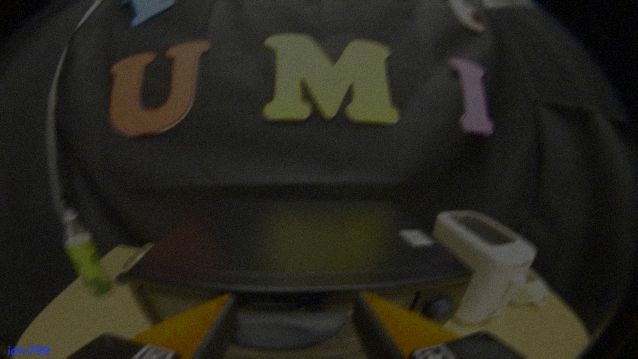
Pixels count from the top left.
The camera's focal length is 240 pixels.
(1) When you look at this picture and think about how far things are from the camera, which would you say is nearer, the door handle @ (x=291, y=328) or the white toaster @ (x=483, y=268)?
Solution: the door handle
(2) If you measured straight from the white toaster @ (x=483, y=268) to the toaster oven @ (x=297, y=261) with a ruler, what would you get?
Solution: about 27.9 centimeters
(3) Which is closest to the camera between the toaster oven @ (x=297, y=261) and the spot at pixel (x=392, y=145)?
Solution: the toaster oven @ (x=297, y=261)
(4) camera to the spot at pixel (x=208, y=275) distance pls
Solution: about 16.2 centimeters
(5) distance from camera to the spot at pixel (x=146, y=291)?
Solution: about 14.6 centimeters
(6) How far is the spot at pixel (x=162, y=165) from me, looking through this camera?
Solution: about 49.6 centimeters
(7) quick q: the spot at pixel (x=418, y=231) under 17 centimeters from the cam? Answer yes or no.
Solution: no
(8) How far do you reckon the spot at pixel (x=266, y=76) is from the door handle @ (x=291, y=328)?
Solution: about 58.8 centimeters
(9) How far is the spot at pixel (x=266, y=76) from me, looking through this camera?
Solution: about 53.6 centimeters
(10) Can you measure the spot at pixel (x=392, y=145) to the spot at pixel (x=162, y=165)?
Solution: about 57.3 centimeters
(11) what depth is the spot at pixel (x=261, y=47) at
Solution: about 53.0 centimeters
